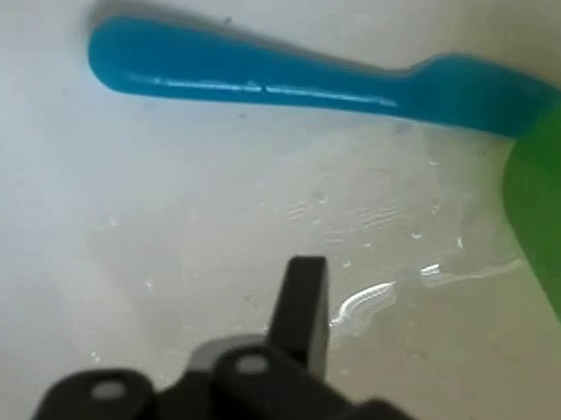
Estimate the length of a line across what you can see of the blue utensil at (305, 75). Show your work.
Real size ≈ 14.4 cm
Edges: (88, 50), (556, 104)
Apparent size = √((556 - 88)² + (104 - 50)²) = 471 px
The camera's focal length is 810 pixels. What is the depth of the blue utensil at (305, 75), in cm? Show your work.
Depth = focal length · real size / apparent size = 810 · 14.4 / 471 = 24.8 cm
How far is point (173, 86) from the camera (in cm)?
23.7
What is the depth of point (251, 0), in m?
0.24
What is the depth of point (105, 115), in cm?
24.3
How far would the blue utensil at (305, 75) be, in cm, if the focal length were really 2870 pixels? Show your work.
Depth = focal length · real size / apparent size = 2870 · 14.4 / 471 = 87.7 cm
